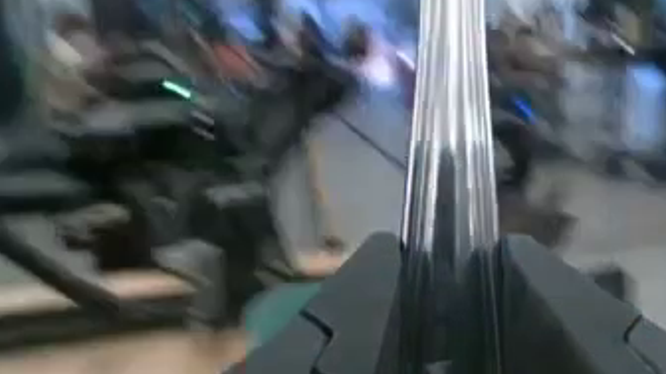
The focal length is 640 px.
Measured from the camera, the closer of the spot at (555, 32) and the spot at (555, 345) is the spot at (555, 345).
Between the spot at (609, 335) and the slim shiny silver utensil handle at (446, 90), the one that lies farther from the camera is the slim shiny silver utensil handle at (446, 90).
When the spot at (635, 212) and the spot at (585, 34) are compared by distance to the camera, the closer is the spot at (635, 212).
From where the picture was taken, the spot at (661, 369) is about 2.4 inches away.
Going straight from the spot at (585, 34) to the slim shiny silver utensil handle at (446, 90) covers 191.8 inches.
